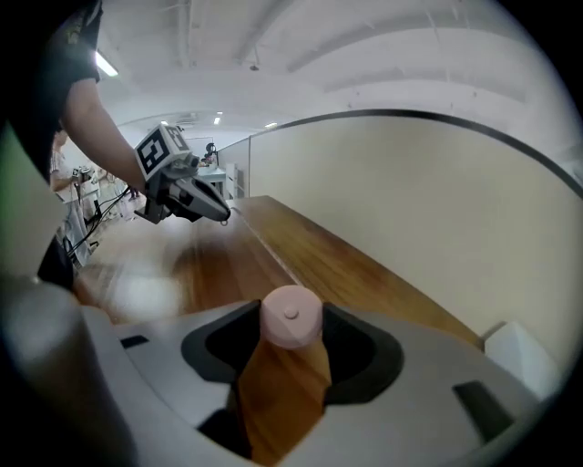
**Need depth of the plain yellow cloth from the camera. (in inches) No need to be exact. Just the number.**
not in this picture

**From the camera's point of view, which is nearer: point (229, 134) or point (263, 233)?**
point (263, 233)

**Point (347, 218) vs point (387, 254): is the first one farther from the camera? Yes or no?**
yes

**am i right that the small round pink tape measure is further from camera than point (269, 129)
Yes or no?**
no

